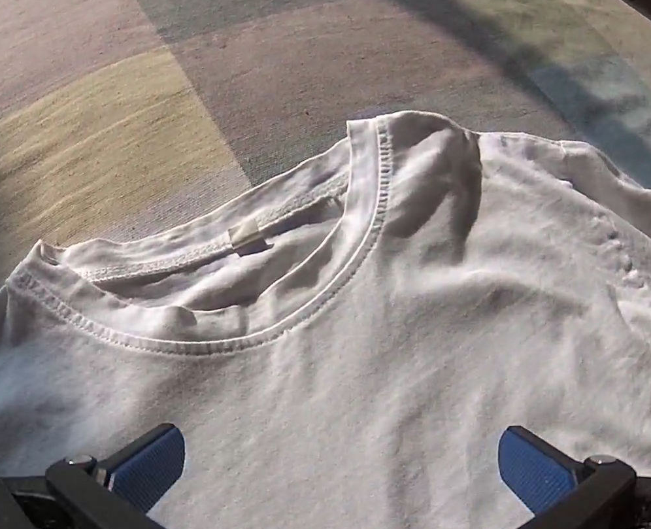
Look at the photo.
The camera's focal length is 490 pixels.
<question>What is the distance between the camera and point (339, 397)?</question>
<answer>Its depth is about 20.2 cm.</answer>
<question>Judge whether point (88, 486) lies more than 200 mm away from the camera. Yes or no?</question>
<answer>No.</answer>
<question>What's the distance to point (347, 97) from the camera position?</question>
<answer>29.2 cm, roughly.</answer>
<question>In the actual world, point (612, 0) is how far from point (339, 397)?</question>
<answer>Best guess: 61.6 cm.</answer>
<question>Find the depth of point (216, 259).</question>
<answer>Point (216, 259) sits about 22.8 cm away.</answer>
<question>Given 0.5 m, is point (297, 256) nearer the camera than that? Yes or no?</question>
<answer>Yes.</answer>
